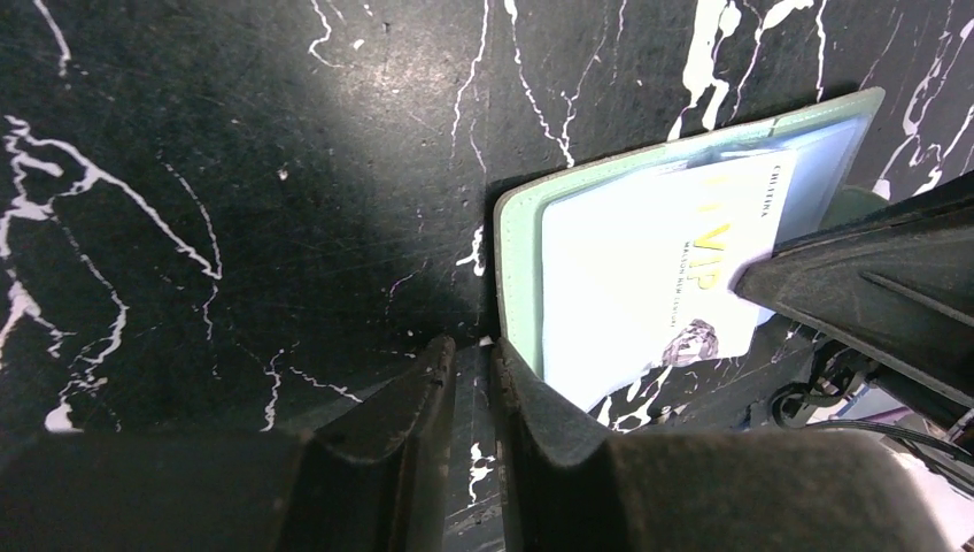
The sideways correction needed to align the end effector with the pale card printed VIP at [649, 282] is 5.9 cm right.
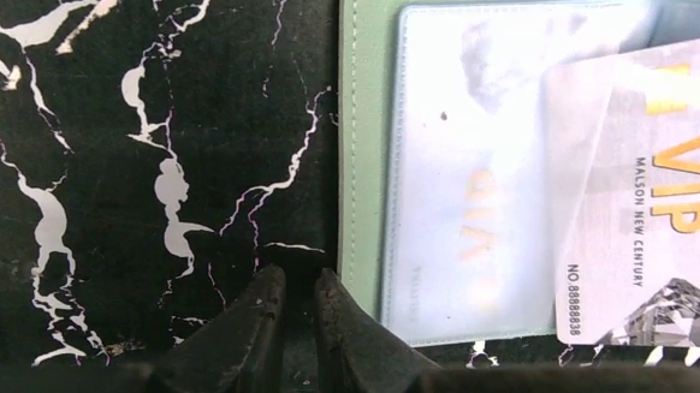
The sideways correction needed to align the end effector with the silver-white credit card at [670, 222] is 9.9 cm right.
